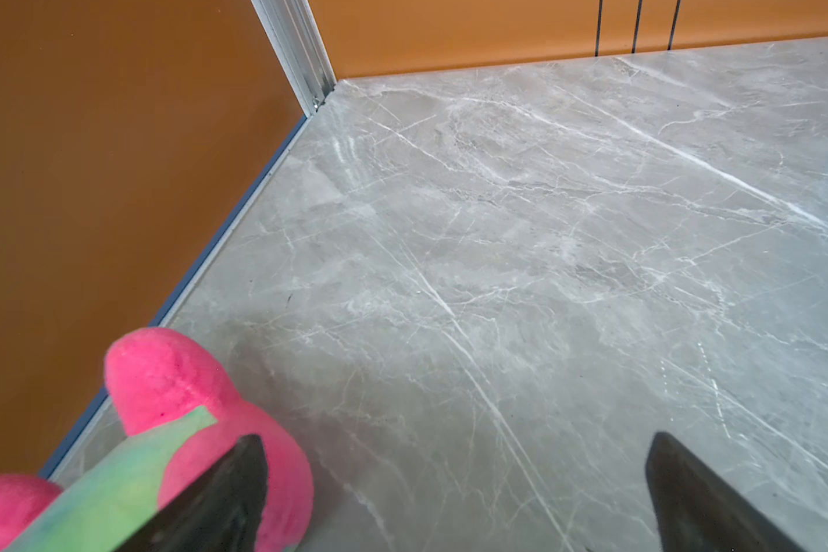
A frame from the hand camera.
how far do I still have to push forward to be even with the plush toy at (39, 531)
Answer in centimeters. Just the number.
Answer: 0.6
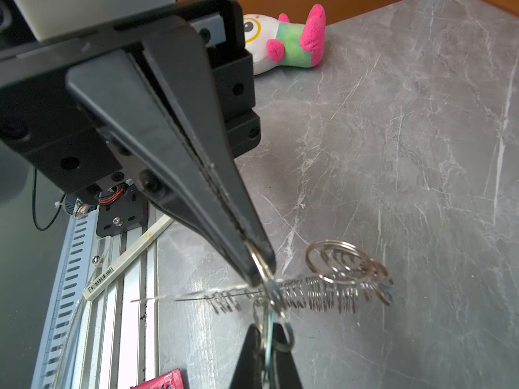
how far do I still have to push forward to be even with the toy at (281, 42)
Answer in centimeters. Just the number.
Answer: 42.4
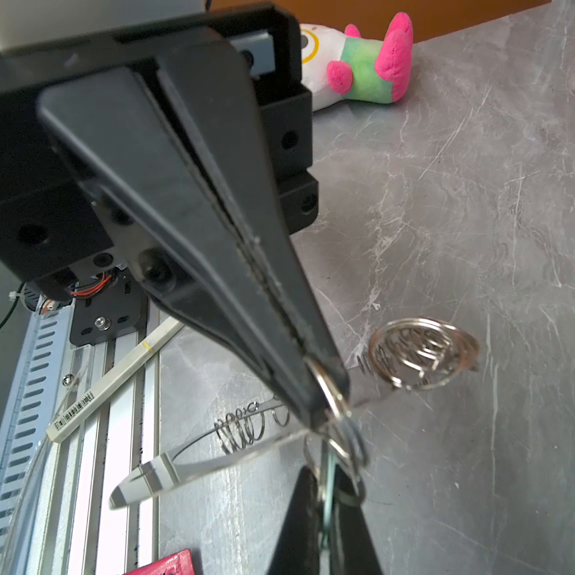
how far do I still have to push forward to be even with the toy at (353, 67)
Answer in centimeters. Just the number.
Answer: 41.7
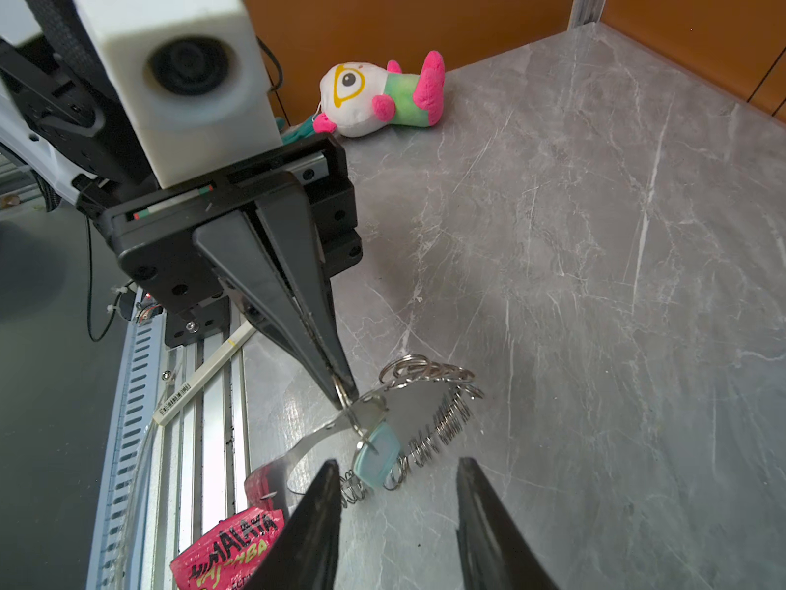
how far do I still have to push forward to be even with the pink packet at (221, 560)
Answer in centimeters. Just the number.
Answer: 7.6
